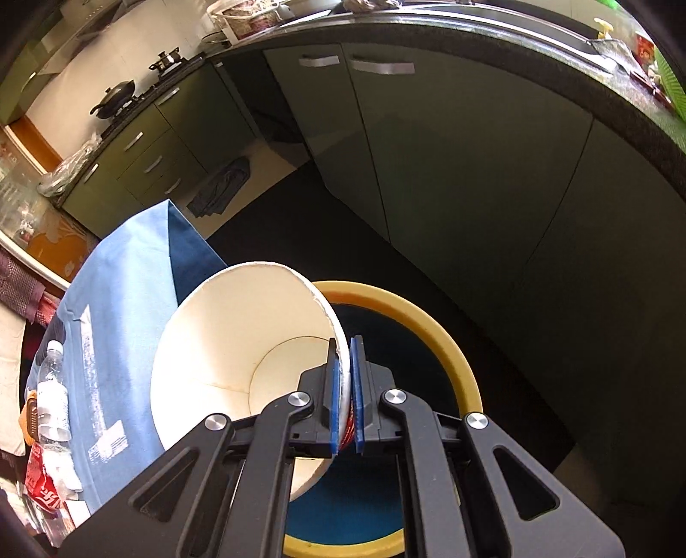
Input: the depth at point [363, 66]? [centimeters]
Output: 31.0 cm
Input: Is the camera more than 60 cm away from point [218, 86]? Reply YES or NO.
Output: YES
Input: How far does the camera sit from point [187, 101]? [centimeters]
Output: 108.1 cm
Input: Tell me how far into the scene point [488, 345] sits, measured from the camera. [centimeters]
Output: 67.9 cm
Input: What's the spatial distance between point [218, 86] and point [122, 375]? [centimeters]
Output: 166.3 cm
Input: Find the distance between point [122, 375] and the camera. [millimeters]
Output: 170 mm
